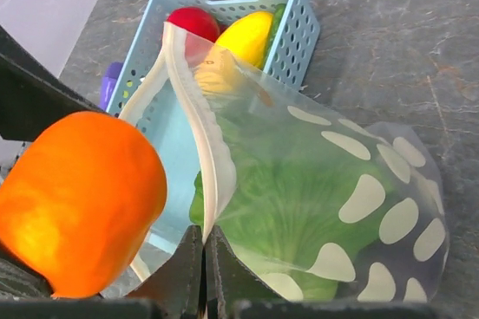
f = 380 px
The round orange plastic toy is roughly 5.6 cm across.
Comparing the light-blue basket and the round orange plastic toy, the more distant object is the light-blue basket.
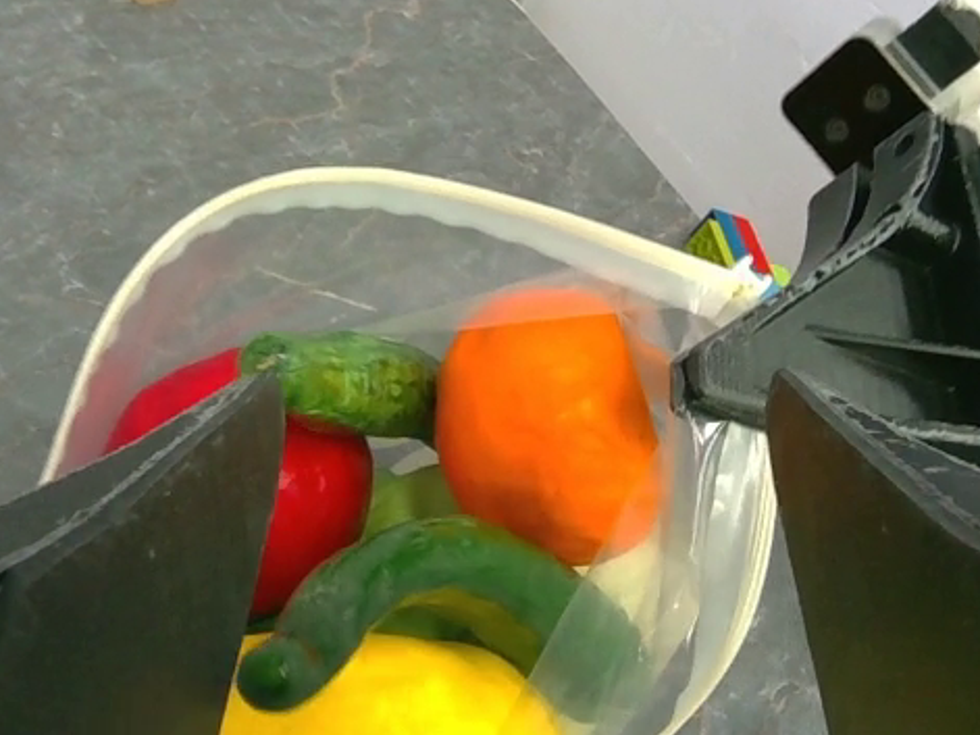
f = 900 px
The cucumber at <356, 379> is roughly 2.4 cm across.
